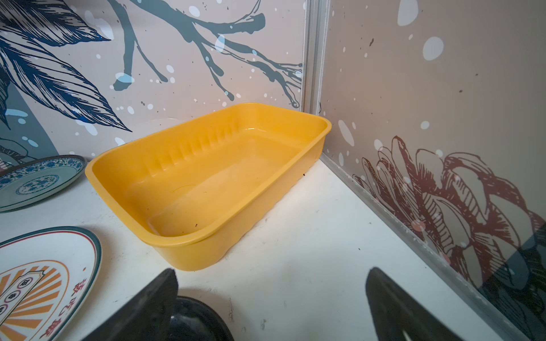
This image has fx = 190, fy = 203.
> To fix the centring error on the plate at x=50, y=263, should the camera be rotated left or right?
Left.
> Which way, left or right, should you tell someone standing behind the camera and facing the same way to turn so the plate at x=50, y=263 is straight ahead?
Left.
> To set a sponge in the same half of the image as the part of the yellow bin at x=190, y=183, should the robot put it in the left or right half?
Left.
